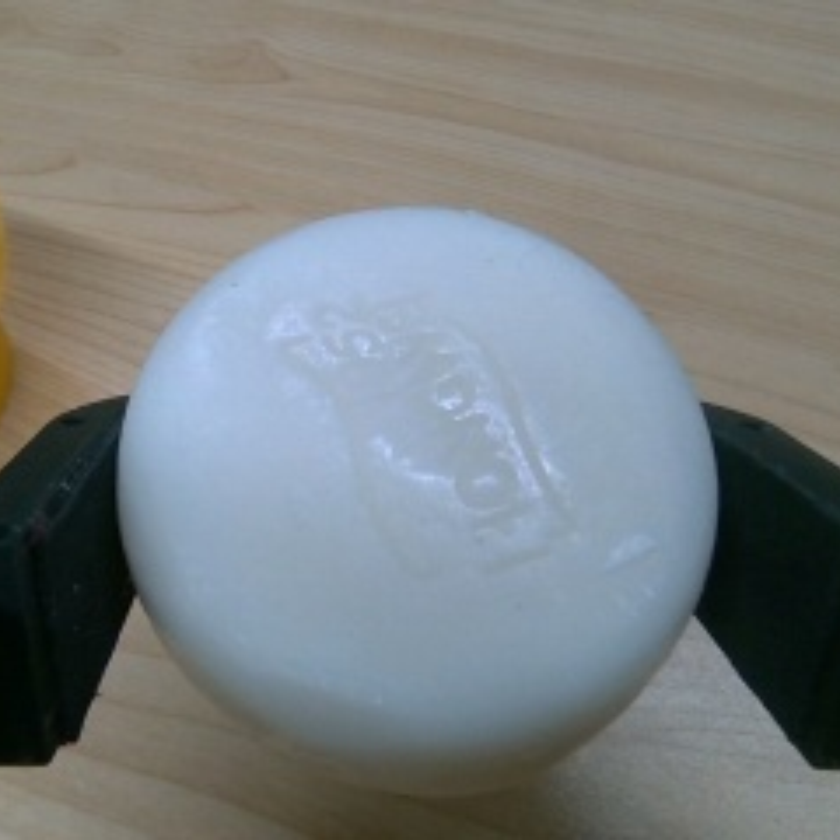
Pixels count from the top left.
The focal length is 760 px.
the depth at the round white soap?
Approximately 6.6 centimetres

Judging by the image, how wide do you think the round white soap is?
Approximately 5.4 centimetres

